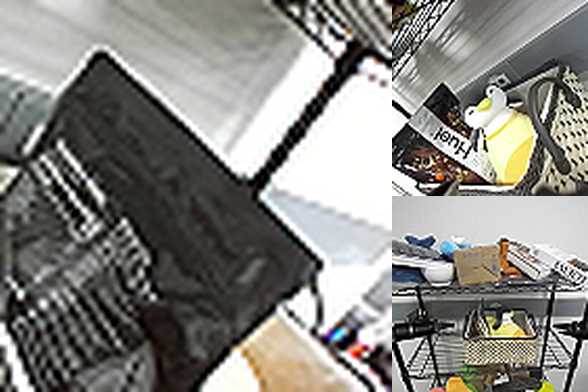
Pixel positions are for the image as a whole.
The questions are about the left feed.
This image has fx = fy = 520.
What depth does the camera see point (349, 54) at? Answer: 75.3 centimeters
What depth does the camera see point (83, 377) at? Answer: 27.3 centimeters
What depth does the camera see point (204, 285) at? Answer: 25.2 centimeters
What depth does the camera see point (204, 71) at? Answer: 68.6 centimeters
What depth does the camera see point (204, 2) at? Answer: 61.5 centimeters
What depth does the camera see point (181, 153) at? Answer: 29.5 centimeters
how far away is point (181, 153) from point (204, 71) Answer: 41.4 centimeters
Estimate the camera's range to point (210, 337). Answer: 24.0 centimeters
